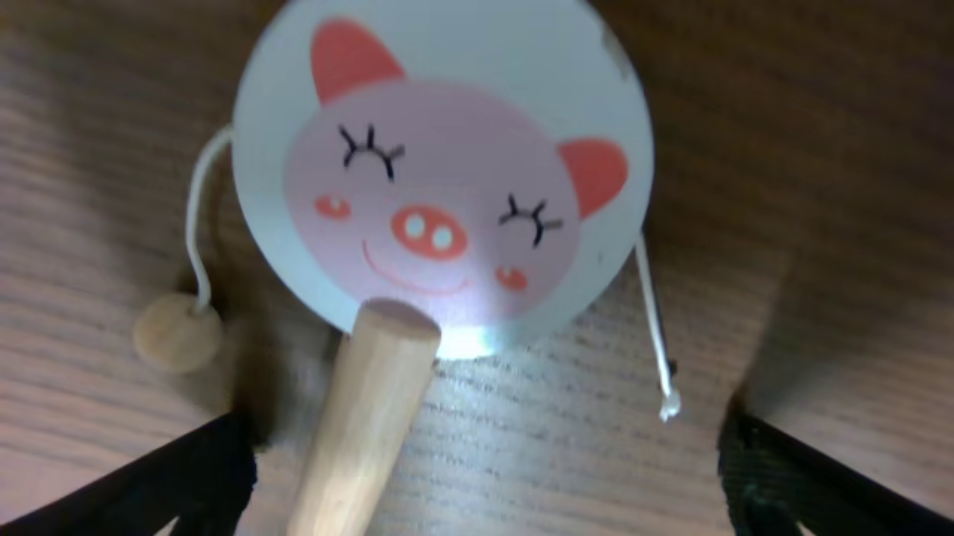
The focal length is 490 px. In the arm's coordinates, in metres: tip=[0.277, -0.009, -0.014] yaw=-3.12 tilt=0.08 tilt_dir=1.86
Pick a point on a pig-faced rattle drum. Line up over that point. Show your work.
Pig-faced rattle drum: at (438, 136)
Spot straight below the gripper: (475, 432)
Error right in the image ≈ -0.005 m
Error up in the image ≈ 0.062 m
Image right, in the arm's axes = (cos(yaw), sin(yaw)) = (cos(-3.12), sin(-3.12)) = (-1.000, -0.022)
Image up, in the arm's axes = (-sin(yaw), cos(yaw)) = (0.022, -1.000)
Move = error right * image right + error up * image up = -0.005 * (-1.000, -0.022) + 0.062 * (0.022, -1.000) = (0.006, -0.062) m
New position = tip + move = (0.277, -0.009) + (0.006, -0.062) = (0.283, -0.071) m
Distance to move = sqrt(0.006^2 + (-0.062)^2) = 0.062 m
Lined up before moving (within 0.02 m)? 0.062 >= 0.02, so no
